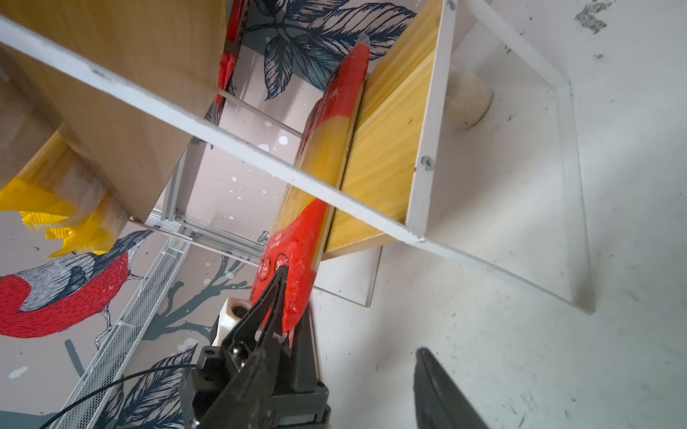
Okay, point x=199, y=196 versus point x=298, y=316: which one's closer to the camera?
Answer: Should be point x=298, y=316.
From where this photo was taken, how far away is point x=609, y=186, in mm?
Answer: 206 mm or so.
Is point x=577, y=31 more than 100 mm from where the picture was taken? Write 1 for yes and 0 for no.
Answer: 1
